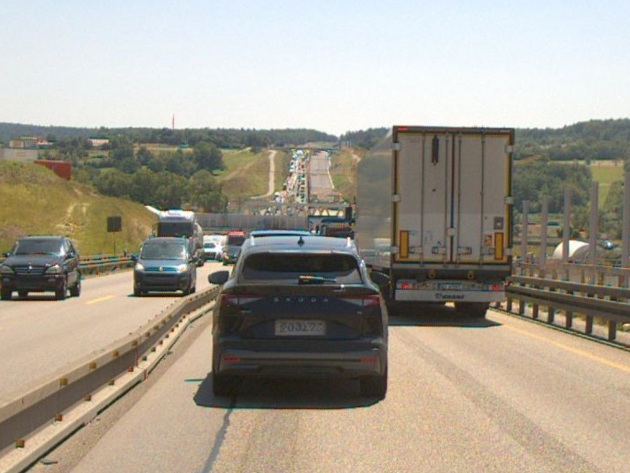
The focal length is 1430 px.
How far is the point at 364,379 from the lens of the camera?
1432cm

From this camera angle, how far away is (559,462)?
34.5ft

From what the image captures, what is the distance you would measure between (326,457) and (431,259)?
19825 mm

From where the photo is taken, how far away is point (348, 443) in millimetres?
11355

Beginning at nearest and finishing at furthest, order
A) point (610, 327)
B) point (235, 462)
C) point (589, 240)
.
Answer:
point (235, 462), point (610, 327), point (589, 240)

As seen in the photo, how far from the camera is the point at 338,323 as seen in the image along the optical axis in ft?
44.9

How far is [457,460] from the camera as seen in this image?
10.4 meters

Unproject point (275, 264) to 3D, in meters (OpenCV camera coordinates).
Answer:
(-0.39, 0.27, 14.01)

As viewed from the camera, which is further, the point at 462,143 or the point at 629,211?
the point at 629,211

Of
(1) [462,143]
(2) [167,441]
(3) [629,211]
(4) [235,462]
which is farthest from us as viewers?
(3) [629,211]

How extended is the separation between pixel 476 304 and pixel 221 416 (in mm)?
20305

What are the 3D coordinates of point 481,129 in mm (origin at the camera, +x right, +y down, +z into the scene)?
(3511, -2157, 30198)

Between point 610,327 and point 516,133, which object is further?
point 516,133

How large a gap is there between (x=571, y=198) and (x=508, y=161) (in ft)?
84.1

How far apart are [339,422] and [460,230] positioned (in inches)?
700

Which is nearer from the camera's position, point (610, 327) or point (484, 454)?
point (484, 454)

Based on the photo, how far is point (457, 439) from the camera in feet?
38.1

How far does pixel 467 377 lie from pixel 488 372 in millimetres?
865

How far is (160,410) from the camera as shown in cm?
1335

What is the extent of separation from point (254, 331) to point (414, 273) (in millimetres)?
16842

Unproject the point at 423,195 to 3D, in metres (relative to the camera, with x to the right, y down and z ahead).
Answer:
(2.30, -0.81, 30.16)

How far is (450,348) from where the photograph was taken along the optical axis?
72.3 feet

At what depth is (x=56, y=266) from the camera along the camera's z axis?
1614 inches
